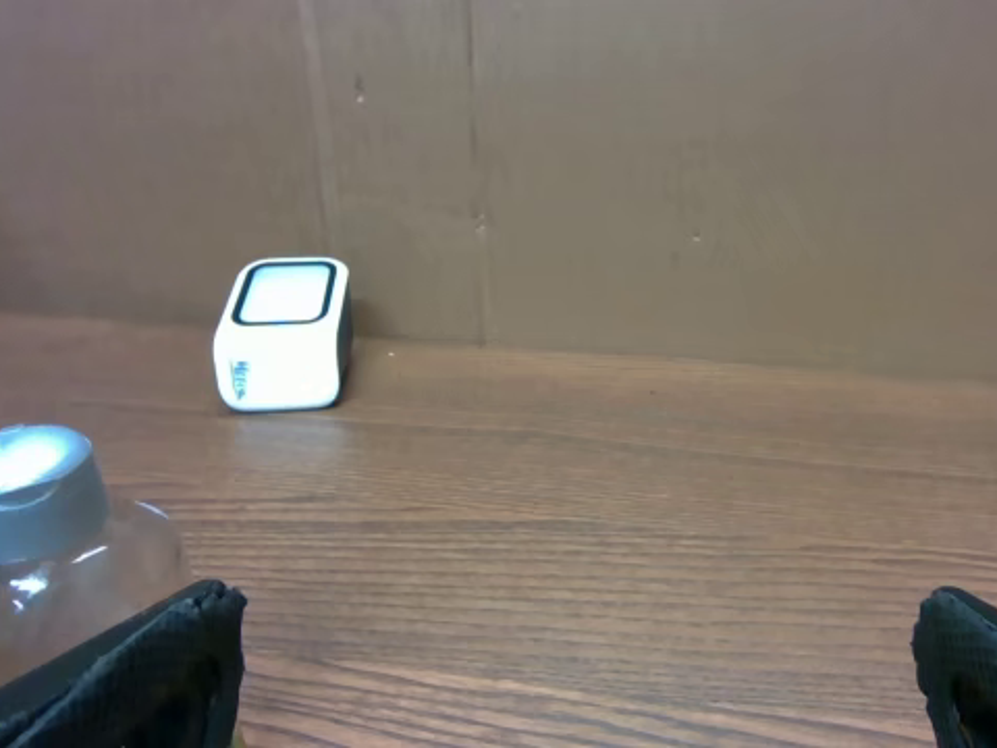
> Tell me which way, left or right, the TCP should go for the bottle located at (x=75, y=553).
Left
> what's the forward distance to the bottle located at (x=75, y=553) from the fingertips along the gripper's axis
69mm
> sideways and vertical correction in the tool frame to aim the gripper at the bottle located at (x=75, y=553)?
Left: 139mm, down: 47mm
